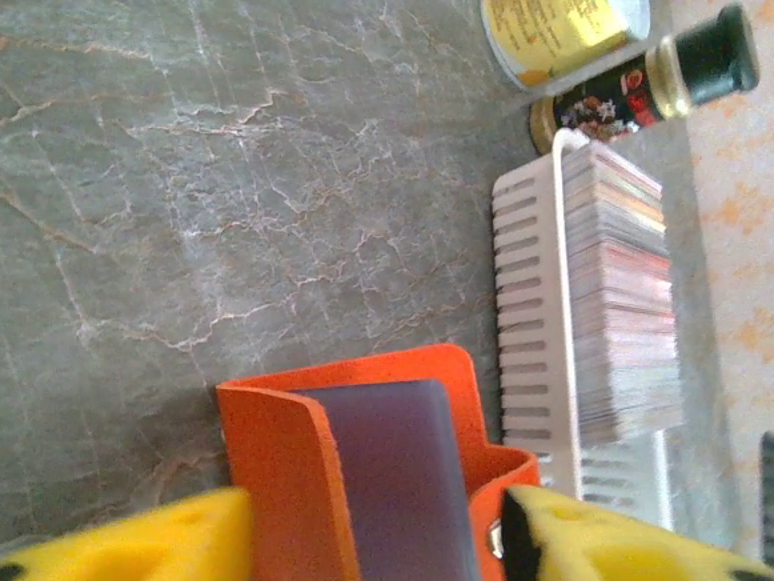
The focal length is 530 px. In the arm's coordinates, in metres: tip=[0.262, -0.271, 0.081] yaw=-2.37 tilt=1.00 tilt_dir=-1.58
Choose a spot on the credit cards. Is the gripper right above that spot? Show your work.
Credit cards: pixel (621, 293)
Spot straight below the gripper: (342, 510)
Error right in the picture ≈ 0.163 m
Error up in the picture ≈ 0.069 m
Picture right, in the arm's axes = (cos(yaw), sin(yaw)) = (cos(-2.37), sin(-2.37)) = (-0.717, -0.697)
Picture up, in the arm's axes = (-sin(yaw), cos(yaw)) = (0.697, -0.717)
Move = error right × picture right + error up × picture up = 0.163 × (-0.717, -0.697) + 0.069 × (0.697, -0.717) = (-0.069, -0.163) m
New position = tip + move = (0.262, -0.271) + (-0.069, -0.163) = (0.193, -0.434) m
Distance to move = √((-0.069)² + (-0.163)²) = 0.177 m
Lined up (within 0.02 m)? 0.177 ≥ 0.02, so no
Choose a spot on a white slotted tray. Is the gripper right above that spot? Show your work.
White slotted tray: pixel (528, 267)
Spot straight below the gripper: (342, 510)
Error right in the picture ≈ 0.147 m
Error up in the picture ≈ 0.085 m
Picture right, in the arm's axes = (cos(yaw), sin(yaw)) = (cos(-2.37), sin(-2.37)) = (-0.717, -0.697)
Picture up, in the arm's axes = (-sin(yaw), cos(yaw)) = (0.697, -0.717)
Move = error right × picture right + error up × picture up = 0.147 × (-0.717, -0.697) + 0.085 × (0.697, -0.717) = (-0.046, -0.163) m
New position = tip + move = (0.262, -0.271) + (-0.046, -0.163) = (0.216, -0.434) m
Distance to move = √((-0.046)² + (-0.163)²) = 0.169 m
Lined up (within 0.02 m)? 0.169 ≥ 0.02, so no
